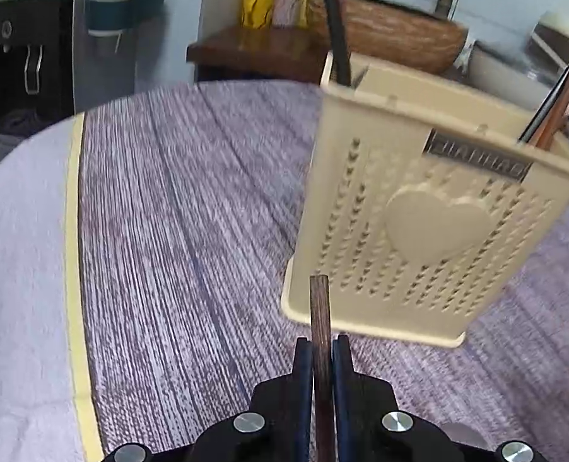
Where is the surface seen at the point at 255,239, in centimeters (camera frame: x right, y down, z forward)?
(-2.3, 0.7, 29.8)

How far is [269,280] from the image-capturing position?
269mm

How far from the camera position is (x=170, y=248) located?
27.7 centimetres

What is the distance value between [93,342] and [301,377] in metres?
0.167

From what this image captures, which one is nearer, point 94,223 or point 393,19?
point 94,223

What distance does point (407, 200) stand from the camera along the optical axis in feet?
0.565

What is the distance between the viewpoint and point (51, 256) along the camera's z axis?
9.82 inches

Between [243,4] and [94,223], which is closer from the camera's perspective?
[94,223]

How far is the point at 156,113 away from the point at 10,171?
0.192 m

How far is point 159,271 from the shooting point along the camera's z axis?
0.849ft

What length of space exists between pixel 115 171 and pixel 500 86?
2.338 feet

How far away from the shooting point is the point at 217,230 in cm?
30.1

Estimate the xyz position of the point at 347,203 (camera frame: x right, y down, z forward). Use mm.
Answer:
(30, -13, 181)

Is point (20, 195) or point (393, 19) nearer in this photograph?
point (20, 195)

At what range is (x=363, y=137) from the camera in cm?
15.7

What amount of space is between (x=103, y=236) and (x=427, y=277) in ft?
0.759

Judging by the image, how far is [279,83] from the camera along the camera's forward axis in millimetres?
574

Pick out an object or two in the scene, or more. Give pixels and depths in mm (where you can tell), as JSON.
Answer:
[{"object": "purple-clothed table", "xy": [195, 217], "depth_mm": 309}, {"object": "cream utensil holder", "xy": [438, 210], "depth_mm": 172}, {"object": "dark chopstick", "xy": [321, 330]}]
